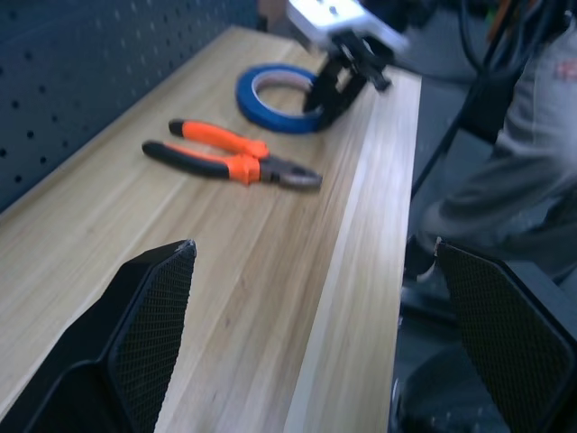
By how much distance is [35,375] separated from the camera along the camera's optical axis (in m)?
0.056

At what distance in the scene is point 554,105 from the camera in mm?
717

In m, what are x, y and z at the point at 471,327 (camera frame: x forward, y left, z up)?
(0.086, -0.045, -0.027)

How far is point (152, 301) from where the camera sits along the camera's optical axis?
0.071 meters

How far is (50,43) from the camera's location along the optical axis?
10.02 inches

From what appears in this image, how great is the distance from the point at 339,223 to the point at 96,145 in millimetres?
229

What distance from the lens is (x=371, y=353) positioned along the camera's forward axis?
0.742 ft

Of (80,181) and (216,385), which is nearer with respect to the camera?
(216,385)

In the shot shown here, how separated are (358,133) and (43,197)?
0.990 feet

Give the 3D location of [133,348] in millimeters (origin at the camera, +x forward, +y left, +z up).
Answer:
(63, 28, -23)

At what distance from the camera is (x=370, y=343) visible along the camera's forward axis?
0.230 metres

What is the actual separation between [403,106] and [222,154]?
24.7 cm

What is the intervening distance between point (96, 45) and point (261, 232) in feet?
0.697

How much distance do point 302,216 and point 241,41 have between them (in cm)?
33.9

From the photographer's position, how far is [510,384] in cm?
7.1

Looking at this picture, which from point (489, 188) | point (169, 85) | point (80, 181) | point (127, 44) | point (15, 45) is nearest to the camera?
point (15, 45)

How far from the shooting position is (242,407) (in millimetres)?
195

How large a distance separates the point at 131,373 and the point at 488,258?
0.078 meters

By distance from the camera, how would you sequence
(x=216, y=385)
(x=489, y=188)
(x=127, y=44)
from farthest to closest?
(x=489, y=188) → (x=127, y=44) → (x=216, y=385)

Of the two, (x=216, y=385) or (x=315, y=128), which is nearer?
(x=216, y=385)

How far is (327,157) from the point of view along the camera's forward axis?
1.165 feet

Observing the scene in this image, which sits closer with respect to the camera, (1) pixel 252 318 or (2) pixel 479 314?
(2) pixel 479 314

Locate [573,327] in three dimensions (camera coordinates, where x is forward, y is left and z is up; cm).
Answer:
(6.0, -4.9, -1.9)
